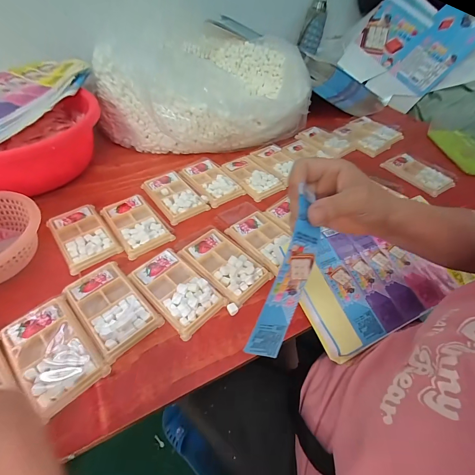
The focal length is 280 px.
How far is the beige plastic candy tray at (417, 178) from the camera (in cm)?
60.9
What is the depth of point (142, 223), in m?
0.479
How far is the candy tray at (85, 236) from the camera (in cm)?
46.6
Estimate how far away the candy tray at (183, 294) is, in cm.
40.1
